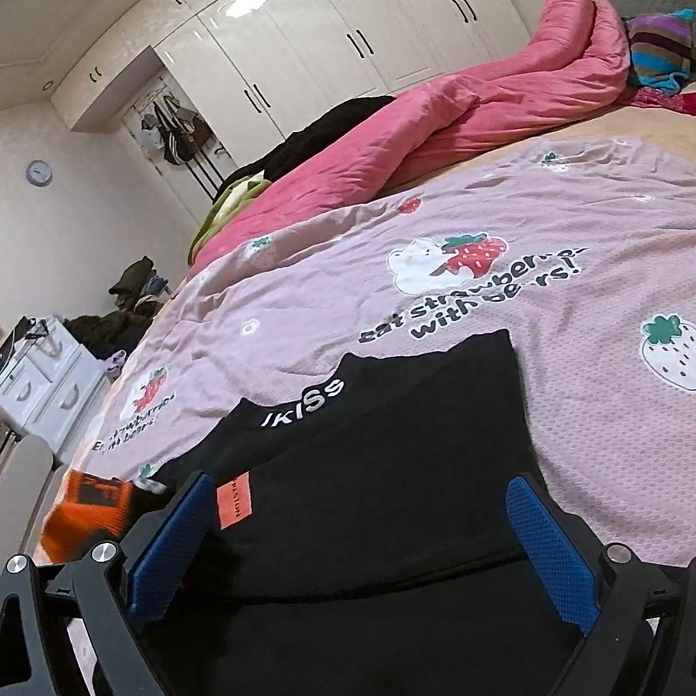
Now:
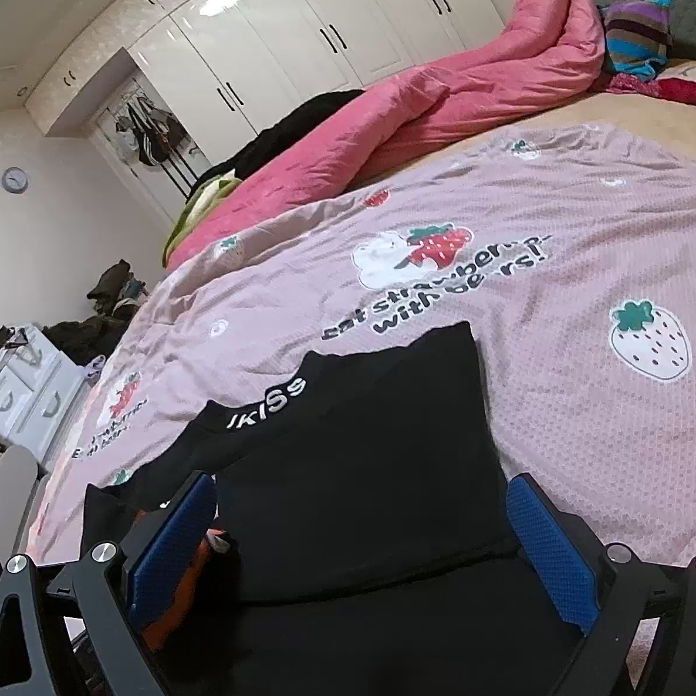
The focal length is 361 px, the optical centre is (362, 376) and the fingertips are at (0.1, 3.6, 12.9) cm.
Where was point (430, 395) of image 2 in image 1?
[471, 400]
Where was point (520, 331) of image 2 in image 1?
[557, 341]
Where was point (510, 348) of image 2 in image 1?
[547, 357]
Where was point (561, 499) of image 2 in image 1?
[597, 501]
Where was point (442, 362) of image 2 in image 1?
[482, 369]
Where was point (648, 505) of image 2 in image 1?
[677, 507]
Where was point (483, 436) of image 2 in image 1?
[523, 441]
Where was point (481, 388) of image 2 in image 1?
[520, 394]
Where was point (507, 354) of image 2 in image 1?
[544, 362]
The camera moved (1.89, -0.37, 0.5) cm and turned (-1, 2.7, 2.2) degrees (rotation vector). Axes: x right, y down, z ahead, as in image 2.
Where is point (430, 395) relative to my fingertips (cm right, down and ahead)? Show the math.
Same point in image 1: (471, 400)
Lens distortion: too large to triangulate
Estimated depth ≈ 24.2 cm
Right of the camera = (x - centre x) * depth / focal length = (430 - 362) * 24.2 / 361 = 4.6 cm
Down from the camera = (y - centre y) * depth / focal length = (395 - 376) * 24.2 / 361 = 1.3 cm
Offset = (right, down, depth) - fingertips = (4.6, 1.3, 24.2) - (0.1, 3.6, 12.9) = (4.5, -2.3, 11.3) cm
Would the fingertips close on that exact spot? no
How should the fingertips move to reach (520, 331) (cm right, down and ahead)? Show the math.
Same point in image 1: (557, 341)
Lens distortion: too large to triangulate
Estimated depth ≈ 25.5 cm
Right of the camera ≈ 12.1 cm
Down from the camera ≈ -3.4 cm
Offset = (right, down, depth) - fingertips = (12.1, -3.4, 25.5) - (0.1, 3.6, 12.9) = (12.0, -7.0, 12.6) cm
Would the fingertips close on that exact spot? no
